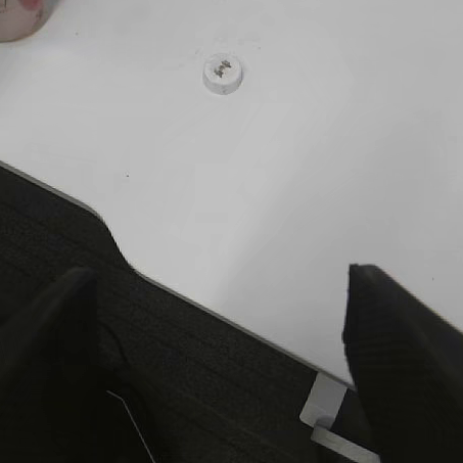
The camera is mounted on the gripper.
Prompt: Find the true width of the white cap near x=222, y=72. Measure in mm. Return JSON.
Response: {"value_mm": 29}

